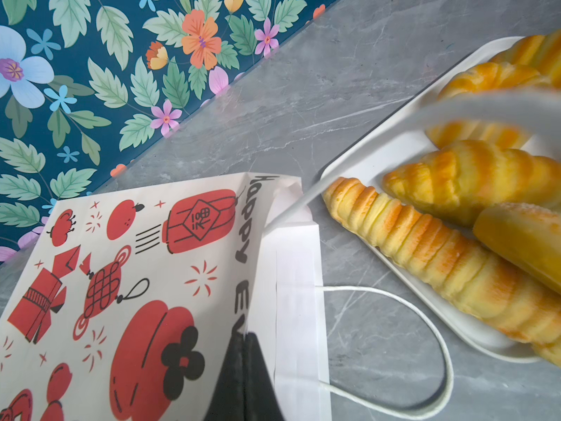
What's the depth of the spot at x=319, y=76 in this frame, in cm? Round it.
39
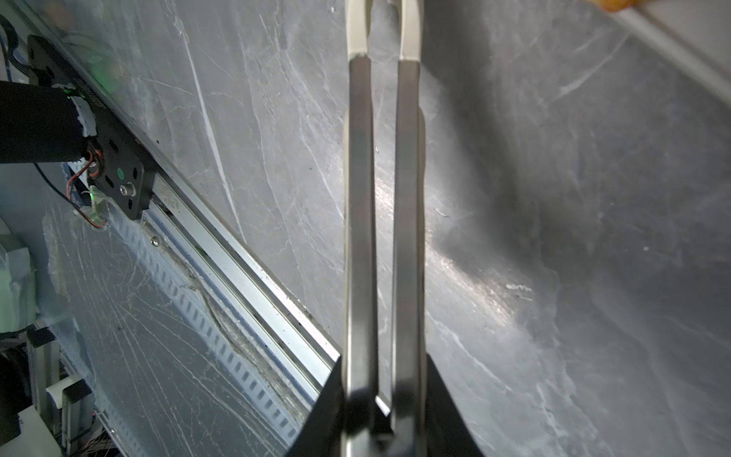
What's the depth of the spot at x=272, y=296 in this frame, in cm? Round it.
21
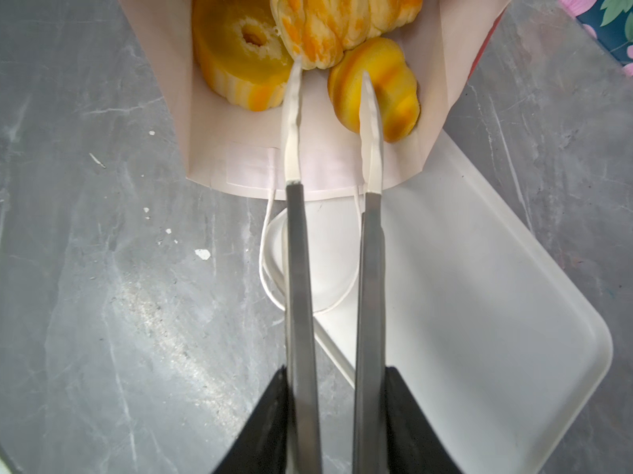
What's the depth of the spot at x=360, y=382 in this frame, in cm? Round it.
8
